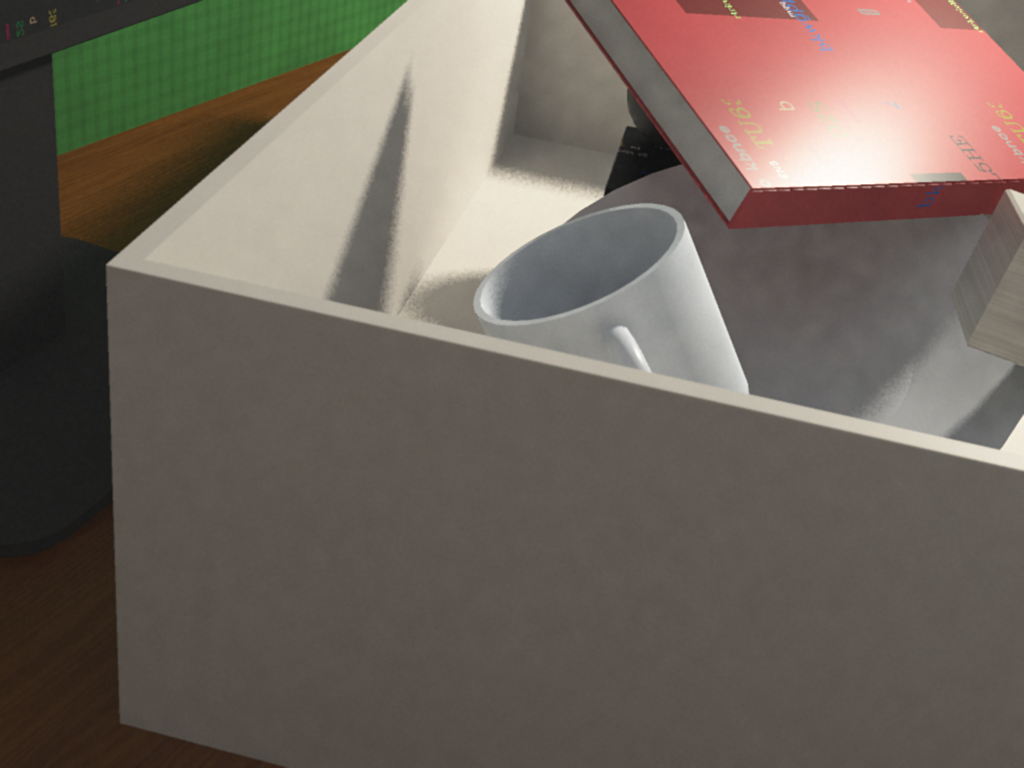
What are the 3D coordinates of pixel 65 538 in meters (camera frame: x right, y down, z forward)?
(-0.172, 0.059, 0.508)

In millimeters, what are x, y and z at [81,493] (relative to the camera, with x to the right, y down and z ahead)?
(-170, 43, 521)

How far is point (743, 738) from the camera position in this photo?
1.260ft

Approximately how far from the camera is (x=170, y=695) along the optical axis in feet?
1.397

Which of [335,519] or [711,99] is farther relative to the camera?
[711,99]

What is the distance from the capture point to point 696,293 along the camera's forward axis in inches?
19.23

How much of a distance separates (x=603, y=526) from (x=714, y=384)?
0.154m

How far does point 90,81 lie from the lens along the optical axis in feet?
2.671

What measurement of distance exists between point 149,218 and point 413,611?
1.444ft

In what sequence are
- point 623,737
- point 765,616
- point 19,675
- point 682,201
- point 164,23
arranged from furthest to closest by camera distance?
point 164,23
point 682,201
point 19,675
point 623,737
point 765,616

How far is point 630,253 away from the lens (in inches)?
21.32

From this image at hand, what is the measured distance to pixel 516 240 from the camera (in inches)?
31.04

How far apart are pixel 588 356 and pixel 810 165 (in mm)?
149

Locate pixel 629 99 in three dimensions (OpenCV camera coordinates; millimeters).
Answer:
(63, -153, 713)

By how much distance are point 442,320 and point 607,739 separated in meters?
0.335

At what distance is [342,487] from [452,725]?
89 mm

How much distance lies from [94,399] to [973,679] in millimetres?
385

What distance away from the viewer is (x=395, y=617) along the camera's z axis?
38.9cm

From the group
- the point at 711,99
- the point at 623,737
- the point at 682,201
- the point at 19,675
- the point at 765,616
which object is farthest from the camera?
the point at 682,201

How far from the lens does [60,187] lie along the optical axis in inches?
30.49

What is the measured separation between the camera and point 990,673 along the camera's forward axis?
1.163ft

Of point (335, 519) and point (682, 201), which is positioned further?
point (682, 201)

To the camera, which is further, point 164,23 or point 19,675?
point 164,23
